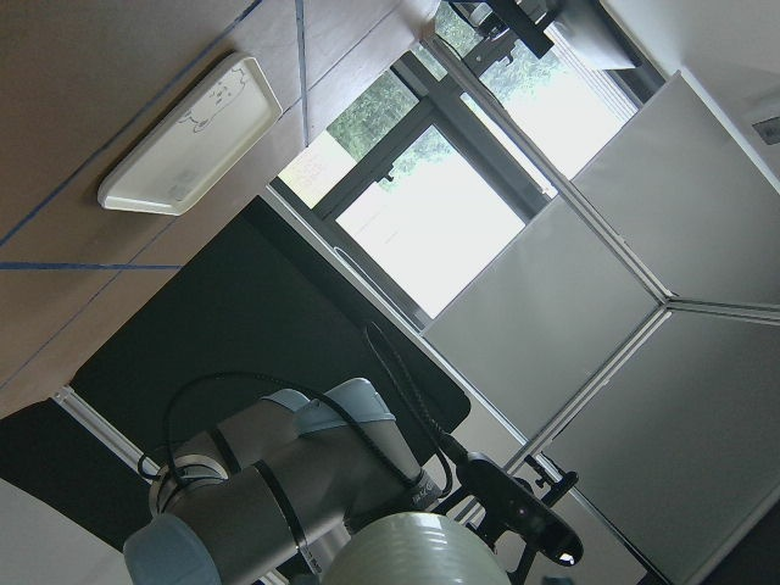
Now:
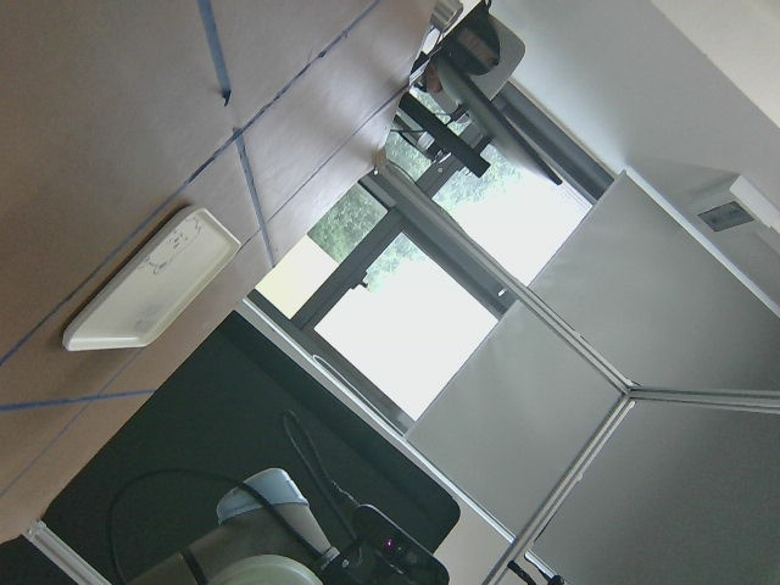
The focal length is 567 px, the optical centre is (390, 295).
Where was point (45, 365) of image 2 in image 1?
[79, 222]
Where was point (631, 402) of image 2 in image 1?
[668, 313]
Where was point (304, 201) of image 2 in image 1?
[347, 71]
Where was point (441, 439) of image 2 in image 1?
[458, 338]
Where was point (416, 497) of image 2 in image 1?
[430, 392]
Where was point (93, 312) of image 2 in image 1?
[131, 167]
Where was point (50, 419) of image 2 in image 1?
[82, 285]
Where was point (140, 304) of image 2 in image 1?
[177, 166]
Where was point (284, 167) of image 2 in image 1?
[336, 21]
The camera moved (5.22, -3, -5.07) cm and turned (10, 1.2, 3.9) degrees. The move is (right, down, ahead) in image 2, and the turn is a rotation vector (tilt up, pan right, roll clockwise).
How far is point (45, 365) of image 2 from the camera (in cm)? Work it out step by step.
Same point in image 1: (79, 222)
Lens distortion: small
Without the rotation = (79, 222) rotated by (-10, -1.2, -3.9) degrees = (64, 343)
Parallax in y = 343 - 365 = -22 px
Pixels from centre = 343 - 295 = 48 px
Depth = (focal length * move down - pixels from centre * move ahead) / parallax = (567 * (-3) - 48 * (-5.07)) / (-22) = (-1701 - (-243.36)) / (-22) = -1457.64 / (-22) = 66.3 cm
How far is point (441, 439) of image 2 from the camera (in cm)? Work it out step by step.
Same point in image 1: (458, 338)
Lens distortion: small
Without the rotation = (458, 338) rotated by (-10, -1.2, -3.9) degrees = (454, 435)
Parallax in x = 454 - 441 = 13 px
Pixels from centre = 454 - 390 = 64 px
Depth = (focal length * move right - pixels from centre * move ahead) / parallax = (567 * 5.22 - 64 * (-5.07)) / 13 = (2959.74 - (-324.48)) / 13 = 3284.22 / 13 = 252.6 cm
